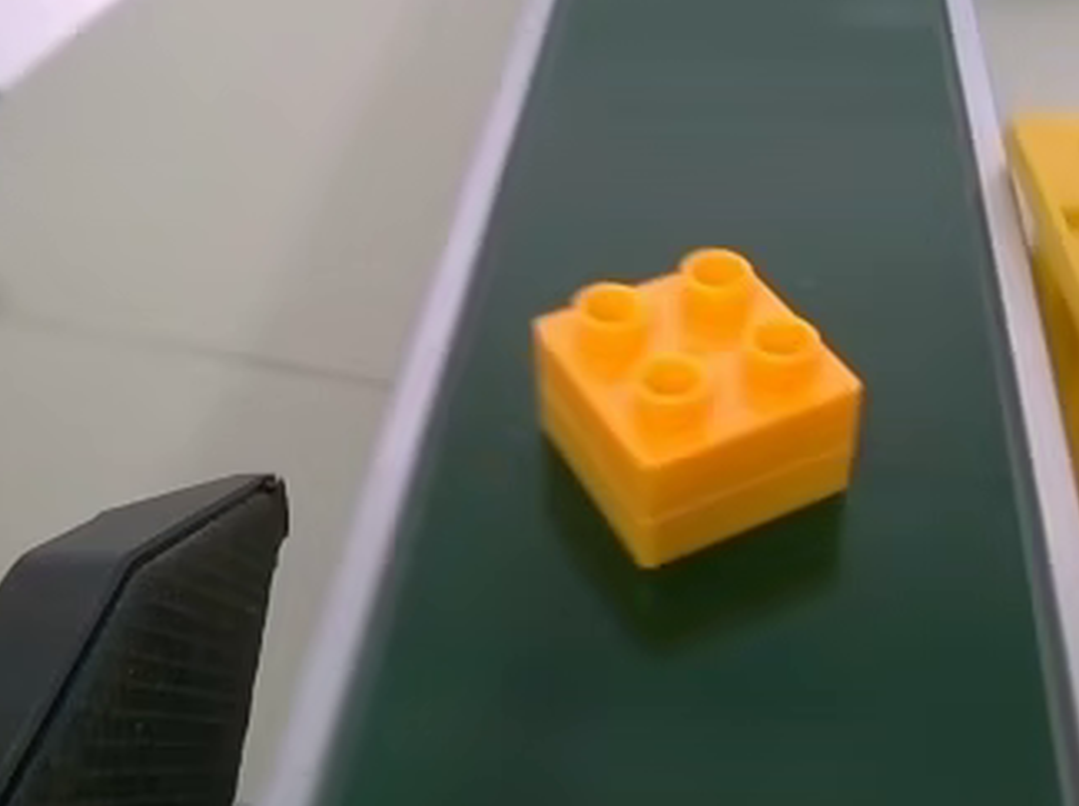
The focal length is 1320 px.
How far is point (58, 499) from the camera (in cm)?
28.3
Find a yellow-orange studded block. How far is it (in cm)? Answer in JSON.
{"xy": [698, 406], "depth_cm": 14.2}
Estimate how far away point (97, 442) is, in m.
0.297
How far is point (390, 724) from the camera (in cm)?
14.0
